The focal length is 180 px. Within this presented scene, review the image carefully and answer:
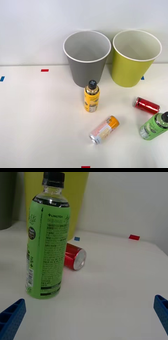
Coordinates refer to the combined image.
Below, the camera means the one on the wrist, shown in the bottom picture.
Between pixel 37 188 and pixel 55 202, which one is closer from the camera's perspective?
pixel 55 202

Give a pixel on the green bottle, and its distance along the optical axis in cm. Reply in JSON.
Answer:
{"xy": [48, 242], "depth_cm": 26.1}

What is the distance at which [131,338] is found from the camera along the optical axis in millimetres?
265

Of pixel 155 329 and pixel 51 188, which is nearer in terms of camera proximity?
pixel 51 188

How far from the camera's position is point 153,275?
0.47 meters

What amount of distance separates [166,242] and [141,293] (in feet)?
1.48

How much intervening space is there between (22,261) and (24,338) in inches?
8.44

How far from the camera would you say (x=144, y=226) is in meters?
0.71

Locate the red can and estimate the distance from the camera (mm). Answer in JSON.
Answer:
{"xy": [75, 256], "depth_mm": 396}

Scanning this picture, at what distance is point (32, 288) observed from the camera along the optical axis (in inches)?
11.86

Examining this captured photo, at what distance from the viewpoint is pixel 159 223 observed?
2.313 ft

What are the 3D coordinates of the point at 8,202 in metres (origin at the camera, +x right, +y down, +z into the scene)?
(-0.236, -0.168, 0.551)

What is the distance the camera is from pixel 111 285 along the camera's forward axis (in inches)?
15.35

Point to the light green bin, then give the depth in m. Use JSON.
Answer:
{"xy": [75, 192], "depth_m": 0.507}

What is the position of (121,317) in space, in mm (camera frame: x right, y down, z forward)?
(65, 106, 304)

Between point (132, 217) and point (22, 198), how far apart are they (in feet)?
1.39

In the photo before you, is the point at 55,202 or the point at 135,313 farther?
the point at 135,313

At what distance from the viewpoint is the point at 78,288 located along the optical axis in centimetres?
36.0

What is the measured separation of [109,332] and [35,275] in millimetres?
146

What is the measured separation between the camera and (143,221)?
0.70m
